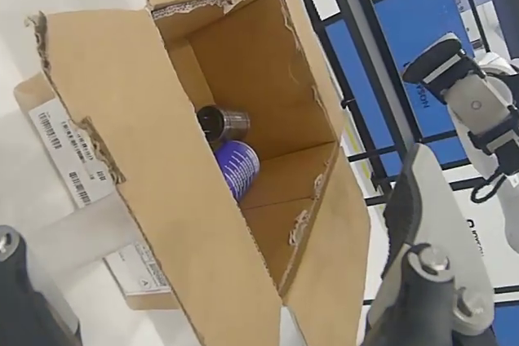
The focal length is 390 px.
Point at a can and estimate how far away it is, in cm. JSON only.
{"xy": [237, 161], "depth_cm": 47.3}
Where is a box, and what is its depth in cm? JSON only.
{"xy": [222, 35], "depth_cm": 55.0}
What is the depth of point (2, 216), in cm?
29.3
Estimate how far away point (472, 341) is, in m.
0.077
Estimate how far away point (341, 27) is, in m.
3.014
